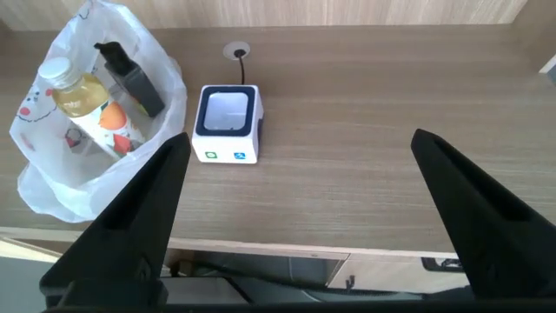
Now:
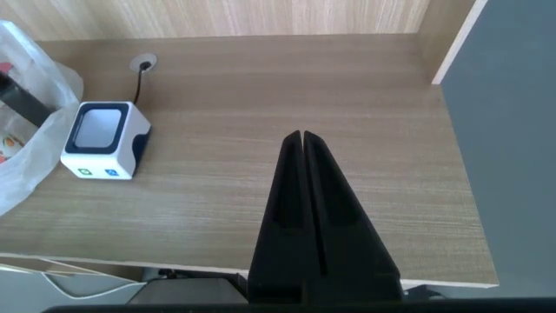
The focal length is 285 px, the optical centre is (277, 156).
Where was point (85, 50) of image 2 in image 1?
[172, 39]
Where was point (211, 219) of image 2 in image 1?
[347, 202]
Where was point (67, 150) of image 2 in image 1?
[198, 133]
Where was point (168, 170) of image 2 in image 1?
[290, 155]
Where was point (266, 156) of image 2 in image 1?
[387, 141]
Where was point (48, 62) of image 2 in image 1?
[157, 47]
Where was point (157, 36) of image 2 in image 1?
[246, 24]
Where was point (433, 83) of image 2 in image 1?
[541, 71]
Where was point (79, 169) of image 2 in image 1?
[206, 153]
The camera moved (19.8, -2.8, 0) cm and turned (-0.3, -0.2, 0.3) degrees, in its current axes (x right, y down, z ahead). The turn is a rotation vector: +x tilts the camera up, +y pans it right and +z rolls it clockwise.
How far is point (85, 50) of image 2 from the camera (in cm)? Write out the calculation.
Match in image 1: (172, 39)
Lens distortion: small
With the camera's turn undone = (172, 39) rotated by (0.3, 0.2, -0.3) degrees = (172, 38)
Parallax in x = 172 - 85 = 87 px
Pixels from centre = 172 - 277 = -105 px
Depth = (focal length * move right - pixels from centre * move ahead) / parallax = (285 * 19.8 - (-105) * 0) / 87 = (5643 - 0) / 87 = 5643 / 87 = 64.9 cm
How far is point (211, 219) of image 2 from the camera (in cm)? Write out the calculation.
Match in image 1: (347, 202)
Lens distortion: small
With the camera's turn undone = (347, 202) rotated by (0.3, 0.2, -0.3) degrees = (348, 200)
Parallax in x = 348 - 211 = 137 px
Pixels from centre = 348 - 277 = 71 px
Depth = (focal length * move right - pixels from centre * move ahead) / parallax = (285 * 19.8 - 71 * 0) / 137 = (5643 - 0) / 137 = 5643 / 137 = 41.2 cm
